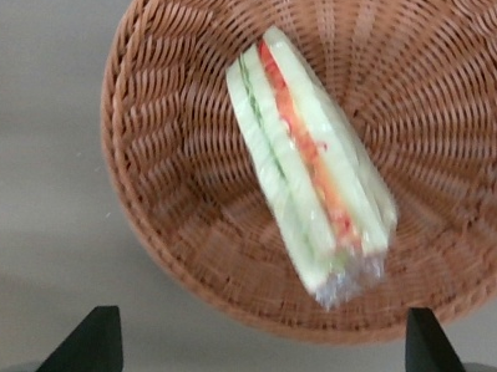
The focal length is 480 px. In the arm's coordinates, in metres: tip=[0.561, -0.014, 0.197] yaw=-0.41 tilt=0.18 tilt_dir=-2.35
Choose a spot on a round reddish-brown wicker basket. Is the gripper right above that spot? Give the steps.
Round reddish-brown wicker basket: at (462, 4)
Going straight down, the gripper lands at: (290, 202)
Error right in the picture ≈ 0.100 m
Error up in the picture ≈ 0.095 m
Picture right, in the arm's axes = (cos(yaw), sin(yaw)) = (cos(-0.41), sin(-0.41)) = (0.917, -0.399)
Picture up, in the arm's axes = (-sin(yaw), cos(yaw)) = (0.399, 0.917)
Move = error right × picture right + error up × picture up = 0.100 × (0.917, -0.399) + 0.095 × (0.399, 0.917) = (0.130, 0.047) m
Goal = tip + move = (0.561, -0.014) + (0.130, 0.047) = (0.691, 0.033) m
Length of the move = √(0.130² + 0.047²) = 0.138 m
Lined up (within 0.02 m)? 0.138 ≥ 0.02, so no
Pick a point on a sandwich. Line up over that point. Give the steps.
Sandwich: at (307, 172)
Going straight down, the gripper lands at: (290, 202)
Error right in the picture ≈ 0.008 m
Error up in the picture ≈ 0.013 m
Picture right, in the arm's axes = (cos(yaw), sin(yaw)) = (cos(-0.41), sin(-0.41)) = (0.917, -0.399)
Picture up, in the arm's axes = (-sin(yaw), cos(yaw)) = (0.399, 0.917)
Move = error right × picture right + error up × picture up = 0.008 × (0.917, -0.399) + 0.013 × (0.399, 0.917) = (0.013, 0.009) m
Goal = tip + move = (0.561, -0.014) + (0.013, 0.009) = (0.574, -0.005) m
Length of the move = √(0.013² + 0.009²) = 0.016 m
Lined up before moving (within 0.02 m)? 0.016 < 0.02, so yes
